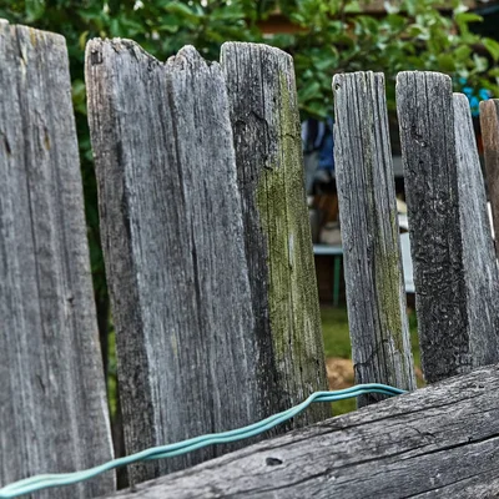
**Question:** how far away is the vertical fence plank at pixel (x=172, y=250) from pixel (x=388, y=230)
[m]
**Answer:** Around 0.38 meters.

**Question:** What distance separates pixel (x=369, y=151) from pixel (x=127, y=252) (m)?
**Answer:** Around 0.44 meters.

**Question:** Pixel (x=369, y=151) and pixel (x=60, y=174): which one is nearer to the camera?
**Answer:** Pixel (x=60, y=174).

**Question:** Figure out whether pixel (x=127, y=252) or pixel (x=388, y=230) is nearer the camera.
**Answer:** Pixel (x=127, y=252).

**Question:** Is the vertical fence plank at pixel (x=172, y=250) nearer than 3.6 meters to the camera or not?
**Answer:** Yes.

